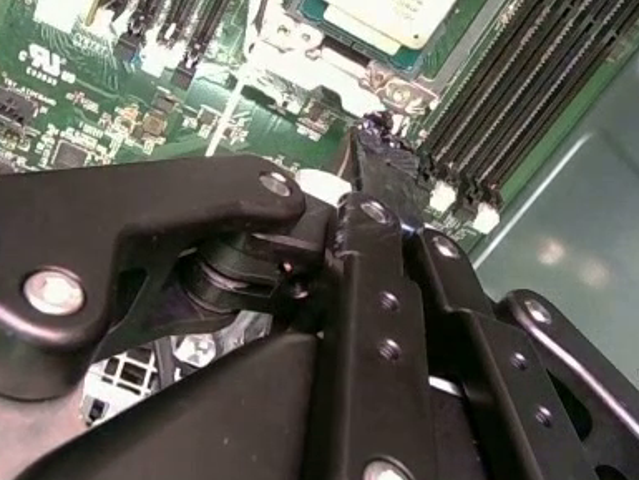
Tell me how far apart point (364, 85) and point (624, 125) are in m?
0.091

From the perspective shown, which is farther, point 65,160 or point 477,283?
point 65,160

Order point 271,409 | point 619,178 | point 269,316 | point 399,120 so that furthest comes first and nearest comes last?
point 399,120 > point 619,178 > point 269,316 > point 271,409

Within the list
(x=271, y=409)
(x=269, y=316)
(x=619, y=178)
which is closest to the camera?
(x=271, y=409)

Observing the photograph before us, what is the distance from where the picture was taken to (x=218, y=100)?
24.1cm

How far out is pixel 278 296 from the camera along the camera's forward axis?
0.379ft

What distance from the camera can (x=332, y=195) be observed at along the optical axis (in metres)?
0.141

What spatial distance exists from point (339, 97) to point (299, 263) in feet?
0.415

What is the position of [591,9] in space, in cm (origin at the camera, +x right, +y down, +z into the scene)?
(9.3, -7.9, 22.0)

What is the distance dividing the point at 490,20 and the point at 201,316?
0.539 feet

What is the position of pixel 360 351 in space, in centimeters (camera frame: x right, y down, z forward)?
(0.5, 1.4, 8.2)

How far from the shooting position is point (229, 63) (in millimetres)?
233

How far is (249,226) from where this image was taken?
4.19 inches

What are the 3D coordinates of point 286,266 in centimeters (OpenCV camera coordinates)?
(-0.6, 0.5, 11.5)

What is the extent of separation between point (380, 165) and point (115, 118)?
0.435 ft

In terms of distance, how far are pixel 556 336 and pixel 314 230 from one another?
0.047 m

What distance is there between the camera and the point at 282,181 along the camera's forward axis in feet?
0.385

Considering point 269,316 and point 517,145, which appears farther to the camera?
point 517,145

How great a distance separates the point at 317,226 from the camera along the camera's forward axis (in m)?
0.123

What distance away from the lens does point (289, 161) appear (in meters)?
0.256

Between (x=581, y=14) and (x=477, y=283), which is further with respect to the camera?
(x=581, y=14)

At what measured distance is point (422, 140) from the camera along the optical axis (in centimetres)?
25.1
